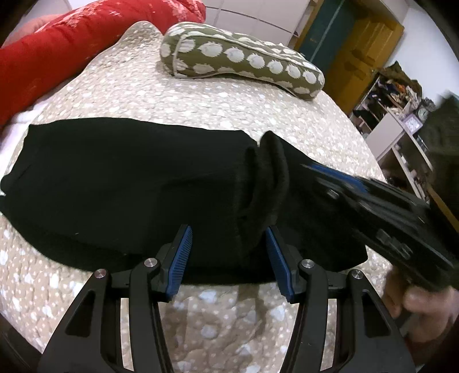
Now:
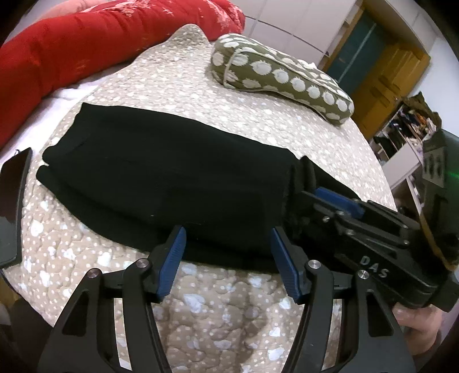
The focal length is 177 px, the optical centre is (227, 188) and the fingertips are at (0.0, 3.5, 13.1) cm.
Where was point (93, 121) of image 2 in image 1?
[38, 142]
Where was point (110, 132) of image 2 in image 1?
[50, 150]
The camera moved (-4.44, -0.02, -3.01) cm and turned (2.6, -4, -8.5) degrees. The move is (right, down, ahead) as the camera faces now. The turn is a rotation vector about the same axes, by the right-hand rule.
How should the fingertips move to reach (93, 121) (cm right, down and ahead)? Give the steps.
Same point in image 1: (38, 142)
Lens distortion: too large to triangulate
Estimated depth ≈ 16.1 cm
Right of the camera ≈ -16.4 cm
Down from the camera ≈ -8.2 cm
From the fingertips = (right, down, depth) - fingertips = (-16.4, -8.2, 16.1) - (0.0, 3.5, 13.1) = (-16.4, -11.7, 3.0) cm
Between the fingers? no
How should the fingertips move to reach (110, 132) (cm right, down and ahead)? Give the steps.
Same point in image 1: (50, 150)
Lens distortion: too large to triangulate
Estimated depth ≈ 16.2 cm
Right of the camera ≈ -13.3 cm
Down from the camera ≈ -6.3 cm
From the fingertips = (right, down, depth) - fingertips = (-13.3, -6.3, 16.2) - (0.0, 3.5, 13.1) = (-13.3, -9.8, 3.1) cm
Between the fingers? no
